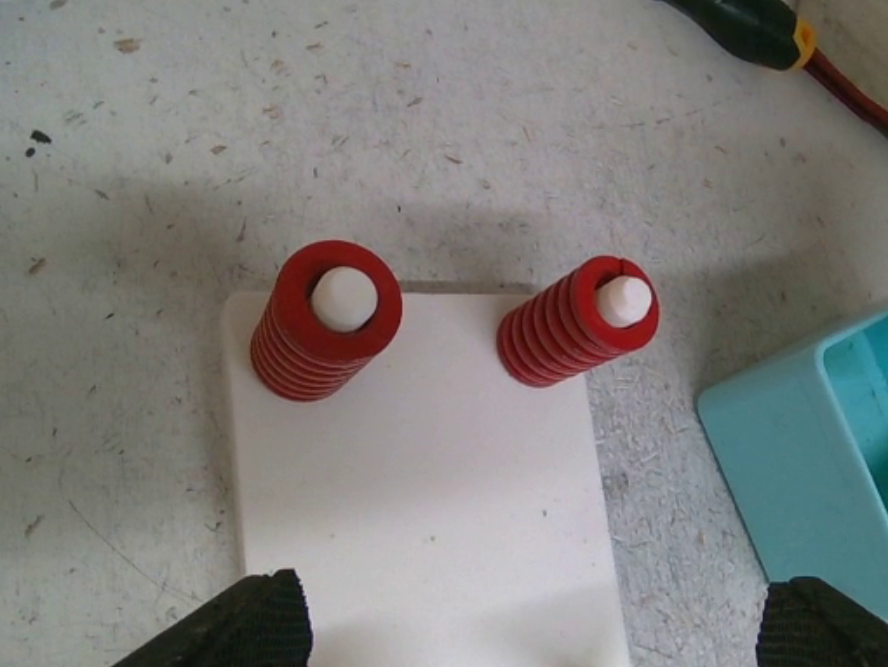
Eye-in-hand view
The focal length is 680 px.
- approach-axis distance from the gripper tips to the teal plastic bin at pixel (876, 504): 0.12 m
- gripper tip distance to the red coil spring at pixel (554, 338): 0.12 m
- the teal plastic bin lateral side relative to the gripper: right
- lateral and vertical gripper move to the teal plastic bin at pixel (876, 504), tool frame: 0.11 m to the right and 0.07 m down
